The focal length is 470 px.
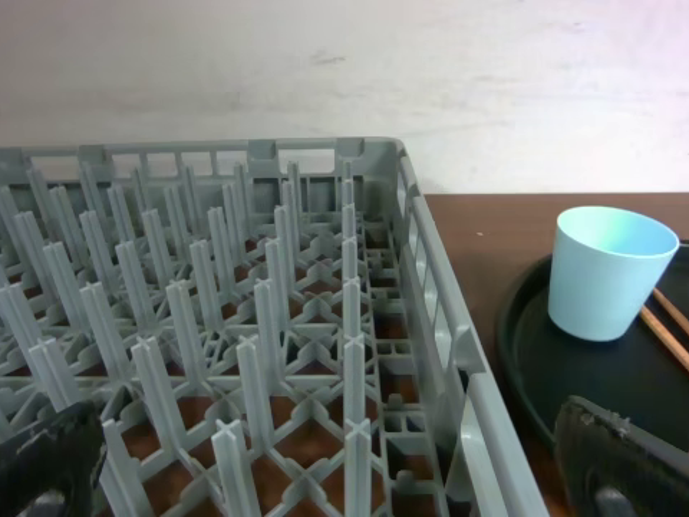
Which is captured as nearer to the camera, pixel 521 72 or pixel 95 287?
pixel 95 287

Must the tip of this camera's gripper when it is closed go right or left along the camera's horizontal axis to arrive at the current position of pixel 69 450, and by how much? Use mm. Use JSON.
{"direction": "left", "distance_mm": 46}

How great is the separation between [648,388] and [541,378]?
6.9cm

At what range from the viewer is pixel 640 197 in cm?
60.1

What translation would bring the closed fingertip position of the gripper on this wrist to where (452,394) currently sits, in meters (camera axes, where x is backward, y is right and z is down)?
(-0.137, 0.057, 0.033)

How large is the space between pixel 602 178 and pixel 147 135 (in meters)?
0.591

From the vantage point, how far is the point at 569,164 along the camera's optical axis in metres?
0.599

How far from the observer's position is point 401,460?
0.268 meters

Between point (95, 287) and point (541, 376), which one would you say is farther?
point (541, 376)

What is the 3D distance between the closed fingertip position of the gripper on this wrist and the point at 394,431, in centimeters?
20.6

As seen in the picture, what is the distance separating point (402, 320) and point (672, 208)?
41.2cm

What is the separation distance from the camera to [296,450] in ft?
0.918

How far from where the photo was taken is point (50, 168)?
1.716 feet

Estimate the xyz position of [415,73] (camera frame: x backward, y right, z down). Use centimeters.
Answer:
(-55.0, 8.3, -21.7)

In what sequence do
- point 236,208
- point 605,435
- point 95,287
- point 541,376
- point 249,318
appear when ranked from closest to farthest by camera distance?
point 605,435 < point 95,287 < point 541,376 < point 249,318 < point 236,208

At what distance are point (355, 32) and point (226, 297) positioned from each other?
337mm

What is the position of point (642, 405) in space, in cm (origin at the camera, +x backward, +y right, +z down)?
(-30.8, 19.5, 9.7)

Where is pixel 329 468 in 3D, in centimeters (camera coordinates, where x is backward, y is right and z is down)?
(-25.3, -0.8, 11.4)

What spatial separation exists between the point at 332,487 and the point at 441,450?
64mm

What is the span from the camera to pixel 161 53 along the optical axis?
54.3 centimetres

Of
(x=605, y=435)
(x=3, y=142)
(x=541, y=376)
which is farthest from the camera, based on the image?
(x=3, y=142)

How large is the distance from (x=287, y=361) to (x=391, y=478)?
0.383 feet

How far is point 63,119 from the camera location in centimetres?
58.5

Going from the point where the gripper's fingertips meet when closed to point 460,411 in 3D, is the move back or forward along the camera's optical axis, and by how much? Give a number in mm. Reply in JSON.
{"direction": "forward", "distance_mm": 121}

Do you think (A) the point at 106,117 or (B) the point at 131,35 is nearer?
(B) the point at 131,35

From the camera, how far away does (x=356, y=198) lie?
0.528 metres

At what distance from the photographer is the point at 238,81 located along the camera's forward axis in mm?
558
